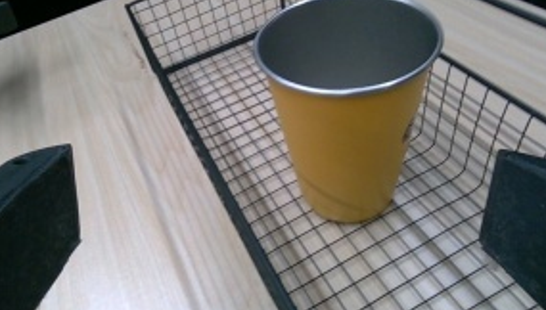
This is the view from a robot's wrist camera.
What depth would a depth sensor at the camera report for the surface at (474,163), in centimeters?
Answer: ~28.2 centimeters.
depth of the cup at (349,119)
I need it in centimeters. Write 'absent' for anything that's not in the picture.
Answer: ~18.1 centimeters.
